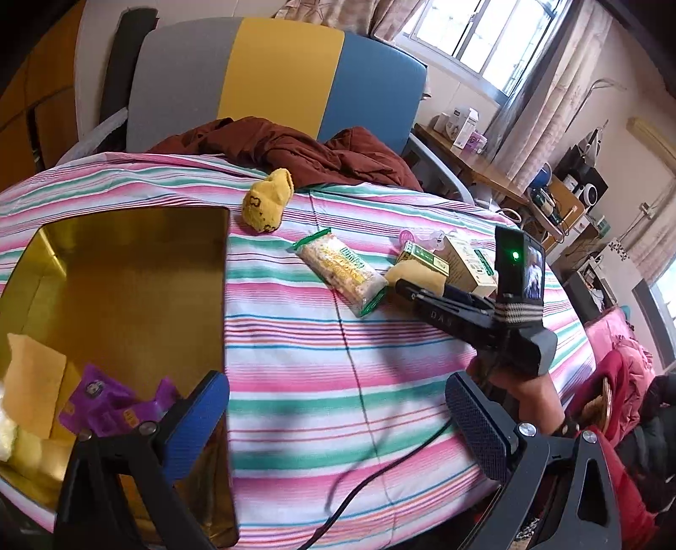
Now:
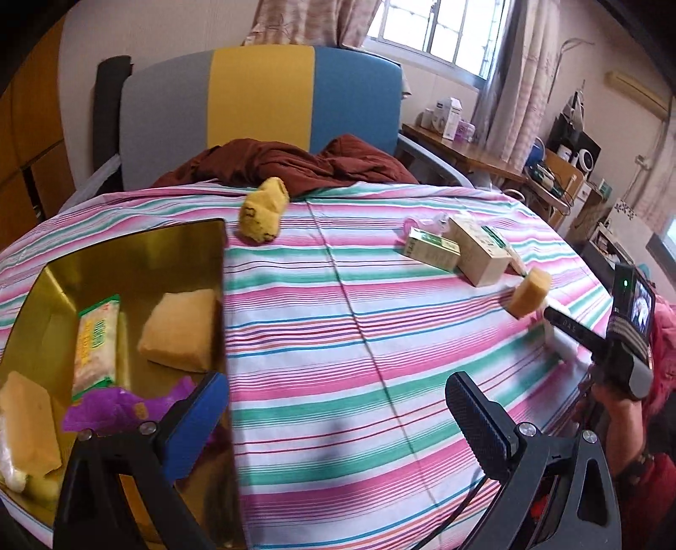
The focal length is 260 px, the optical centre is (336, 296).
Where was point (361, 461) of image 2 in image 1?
[331, 457]
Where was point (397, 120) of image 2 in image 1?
[411, 120]
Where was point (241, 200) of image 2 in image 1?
[246, 183]
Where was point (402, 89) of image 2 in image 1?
[423, 91]
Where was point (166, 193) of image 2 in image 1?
[171, 161]
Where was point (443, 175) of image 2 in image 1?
[445, 182]
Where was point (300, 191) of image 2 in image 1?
[306, 184]
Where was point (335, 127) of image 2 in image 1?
[348, 116]
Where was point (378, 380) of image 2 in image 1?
[356, 387]
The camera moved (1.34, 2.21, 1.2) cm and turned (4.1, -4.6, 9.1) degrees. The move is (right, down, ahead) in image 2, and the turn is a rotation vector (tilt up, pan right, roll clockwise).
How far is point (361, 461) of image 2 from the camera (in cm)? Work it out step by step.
In image 1: (331, 457)
Lens distortion: too large to triangulate
Estimated depth ≈ 14.9 cm
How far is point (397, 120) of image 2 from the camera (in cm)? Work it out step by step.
In image 1: (411, 120)
Lens distortion: too large to triangulate
Estimated depth ≈ 86.8 cm
